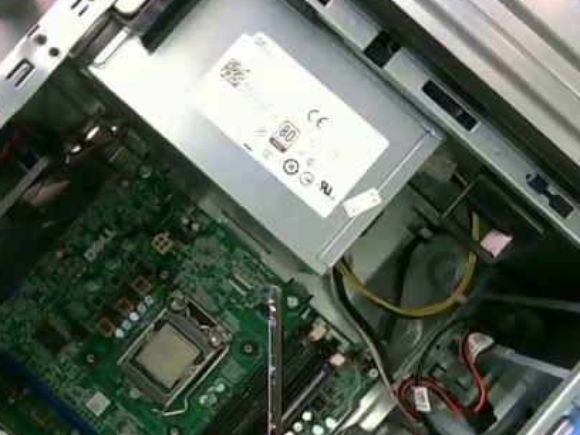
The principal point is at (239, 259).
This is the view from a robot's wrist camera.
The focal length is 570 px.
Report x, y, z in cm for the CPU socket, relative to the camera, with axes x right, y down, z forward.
(-3.8, 5.6, 37.3)

